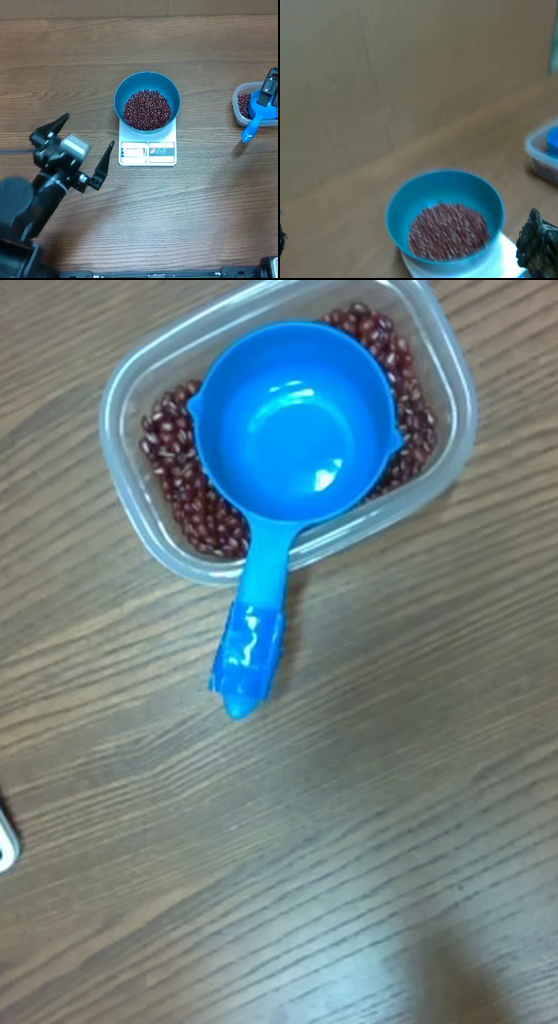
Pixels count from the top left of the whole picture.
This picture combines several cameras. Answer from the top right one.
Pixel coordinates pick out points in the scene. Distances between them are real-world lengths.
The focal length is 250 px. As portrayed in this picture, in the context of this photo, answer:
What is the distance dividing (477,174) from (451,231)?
0.689 ft

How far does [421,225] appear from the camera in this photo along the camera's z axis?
0.40 meters

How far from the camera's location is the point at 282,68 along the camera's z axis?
0.48 meters

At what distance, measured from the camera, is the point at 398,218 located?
39.2 centimetres

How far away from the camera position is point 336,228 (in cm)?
48.7

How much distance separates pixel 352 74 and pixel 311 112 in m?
0.12

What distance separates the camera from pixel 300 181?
579mm

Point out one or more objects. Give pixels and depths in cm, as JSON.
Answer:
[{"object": "brown cardboard wall", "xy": [312, 93], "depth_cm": 52.5}, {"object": "bowl", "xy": [445, 190], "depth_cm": 43.9}]

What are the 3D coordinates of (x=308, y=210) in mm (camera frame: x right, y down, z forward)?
(-243, 159, 539)

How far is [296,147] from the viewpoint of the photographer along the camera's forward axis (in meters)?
0.55

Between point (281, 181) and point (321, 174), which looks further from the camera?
point (321, 174)

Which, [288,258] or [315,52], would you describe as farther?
[315,52]

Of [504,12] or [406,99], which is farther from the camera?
[504,12]

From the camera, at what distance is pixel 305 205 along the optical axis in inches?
21.96

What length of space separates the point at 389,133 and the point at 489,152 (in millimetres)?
258

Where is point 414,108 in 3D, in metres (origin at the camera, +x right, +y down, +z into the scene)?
(-0.012, -0.083, 0.683)

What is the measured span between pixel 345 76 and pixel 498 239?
442 mm

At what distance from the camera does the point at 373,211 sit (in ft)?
1.68
